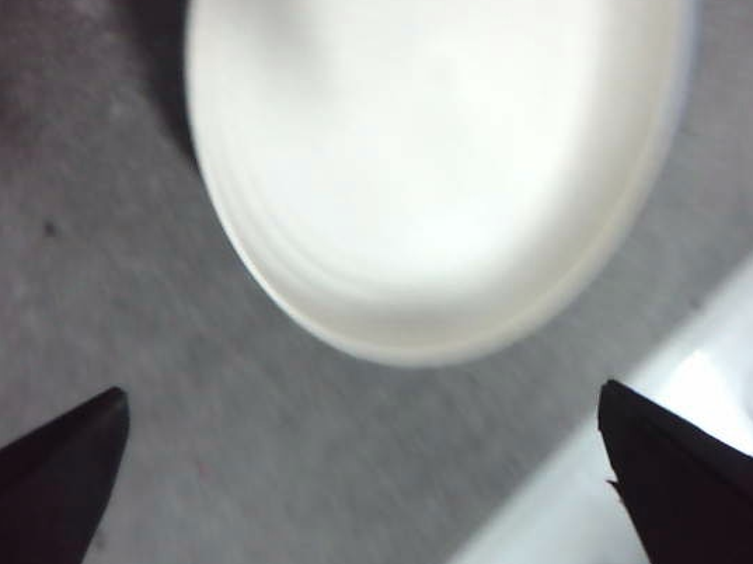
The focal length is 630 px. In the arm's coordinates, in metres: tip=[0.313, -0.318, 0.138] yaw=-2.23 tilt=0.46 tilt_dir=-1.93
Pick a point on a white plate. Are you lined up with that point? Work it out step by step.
White plate: pixel (433, 122)
Where the gripper would land: (229, 266)
Error right in the picture ≈ 0.075 m
Error up in the picture ≈ 0.049 m
Picture right, in the arm's axes = (cos(yaw), sin(yaw)) = (cos(-2.23), sin(-2.23)) = (-0.612, -0.790)
Picture up, in the arm's axes = (-sin(yaw), cos(yaw)) = (0.790, -0.612)
Move = error right * picture right + error up * picture up = 0.075 * (-0.612, -0.790) + 0.049 * (0.790, -0.612) = (-0.007, -0.089) m
Target = tip + move = (0.313, -0.318) + (-0.007, -0.089) = (0.306, -0.407) m
Length of the move = sqrt((-0.007)^2 + (-0.089)^2) = 0.089 m
Lined up (within 0.02 m)? 0.089 >= 0.02, so no
